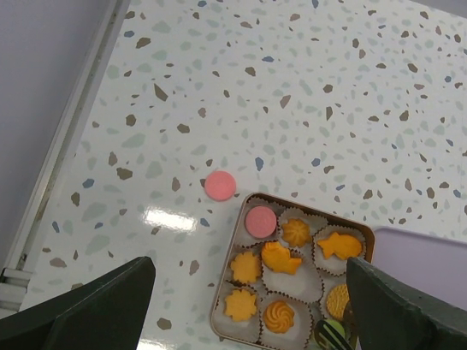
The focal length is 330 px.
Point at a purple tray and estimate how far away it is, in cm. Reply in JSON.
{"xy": [454, 271], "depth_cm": 51.0}
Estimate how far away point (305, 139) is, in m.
0.52
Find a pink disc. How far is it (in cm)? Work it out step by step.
Position in the image: (260, 222)
Endpoints: (260, 206), (260, 238)
Apparent size = 238 - 206 = 32 px
Real size: about 4.3 cm
Depth = focal length * real size / apparent size = 330 * 4.3 / 32 = 44.3 cm
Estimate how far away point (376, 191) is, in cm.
52.3
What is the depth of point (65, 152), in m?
0.46
